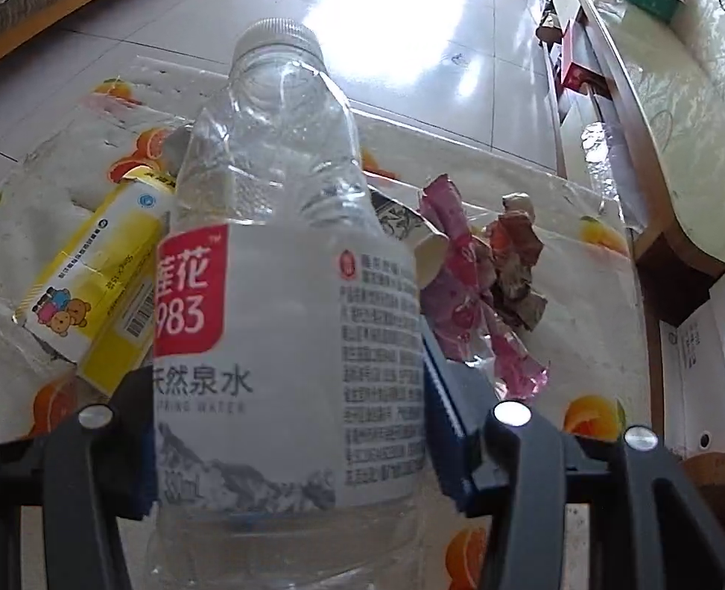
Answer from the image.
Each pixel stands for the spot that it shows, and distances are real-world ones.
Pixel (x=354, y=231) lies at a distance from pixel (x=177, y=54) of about 134 centimetres.
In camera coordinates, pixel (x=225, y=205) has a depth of 8 centimetres.
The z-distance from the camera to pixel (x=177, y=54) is 111 centimetres.
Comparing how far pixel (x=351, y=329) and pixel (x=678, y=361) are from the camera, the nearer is pixel (x=351, y=329).
